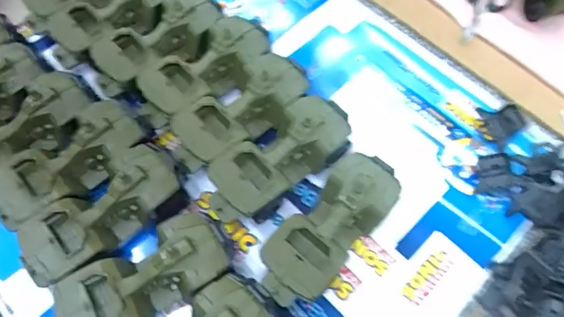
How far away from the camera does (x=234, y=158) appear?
53.4 cm

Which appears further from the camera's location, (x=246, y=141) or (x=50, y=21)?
(x=50, y=21)

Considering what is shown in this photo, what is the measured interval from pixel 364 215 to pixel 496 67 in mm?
330

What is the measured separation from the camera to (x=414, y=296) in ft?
1.742

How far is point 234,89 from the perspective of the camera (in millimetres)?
648

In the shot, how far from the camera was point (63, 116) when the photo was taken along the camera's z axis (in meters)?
0.564

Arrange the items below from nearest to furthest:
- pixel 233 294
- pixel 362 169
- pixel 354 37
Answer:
1. pixel 233 294
2. pixel 362 169
3. pixel 354 37

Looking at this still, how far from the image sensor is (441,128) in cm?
62.3

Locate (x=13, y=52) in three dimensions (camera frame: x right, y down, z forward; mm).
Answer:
(-343, -136, 592)

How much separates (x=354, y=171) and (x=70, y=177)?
33.0 cm

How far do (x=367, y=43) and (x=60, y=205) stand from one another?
1.516ft

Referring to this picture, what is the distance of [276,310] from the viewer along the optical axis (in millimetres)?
474

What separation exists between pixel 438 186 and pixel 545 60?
0.269 meters

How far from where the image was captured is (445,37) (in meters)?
0.691

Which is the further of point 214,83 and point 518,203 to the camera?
point 214,83

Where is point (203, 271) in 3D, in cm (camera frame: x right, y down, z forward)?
(-8.1, 11.7, 48.1)

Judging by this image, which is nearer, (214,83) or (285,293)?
(285,293)

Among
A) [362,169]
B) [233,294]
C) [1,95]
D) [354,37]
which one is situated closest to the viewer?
[233,294]

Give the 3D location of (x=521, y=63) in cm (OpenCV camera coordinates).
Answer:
(34.5, -13.7, 66.6)

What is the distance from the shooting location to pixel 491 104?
63.6cm

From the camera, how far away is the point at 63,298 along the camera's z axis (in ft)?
1.530

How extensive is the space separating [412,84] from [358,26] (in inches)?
4.91

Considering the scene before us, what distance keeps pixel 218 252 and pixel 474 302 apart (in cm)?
29.4
